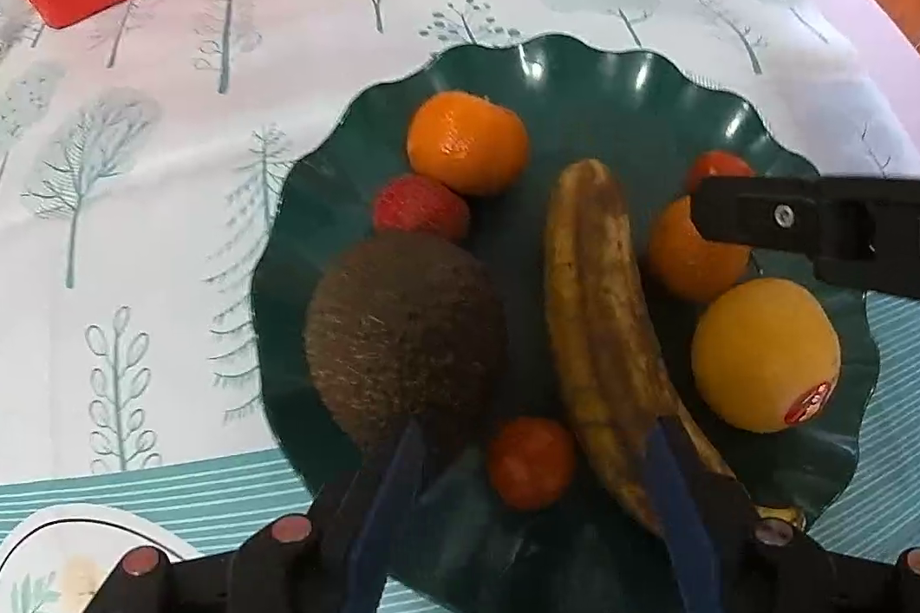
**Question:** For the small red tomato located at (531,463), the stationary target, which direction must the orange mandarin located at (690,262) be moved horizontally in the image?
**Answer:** left

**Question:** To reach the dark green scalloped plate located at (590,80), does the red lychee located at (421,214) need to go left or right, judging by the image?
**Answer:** right

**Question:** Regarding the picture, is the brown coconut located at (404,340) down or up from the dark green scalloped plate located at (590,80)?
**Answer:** down

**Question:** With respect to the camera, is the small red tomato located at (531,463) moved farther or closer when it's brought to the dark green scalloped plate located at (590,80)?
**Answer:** farther

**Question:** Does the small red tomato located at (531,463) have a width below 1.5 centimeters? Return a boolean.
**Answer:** false

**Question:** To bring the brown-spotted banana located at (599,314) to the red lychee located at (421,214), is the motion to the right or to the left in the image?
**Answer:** left

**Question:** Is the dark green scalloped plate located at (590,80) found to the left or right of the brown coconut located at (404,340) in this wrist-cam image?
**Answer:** right

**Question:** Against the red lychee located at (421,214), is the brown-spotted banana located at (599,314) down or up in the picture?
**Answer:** down

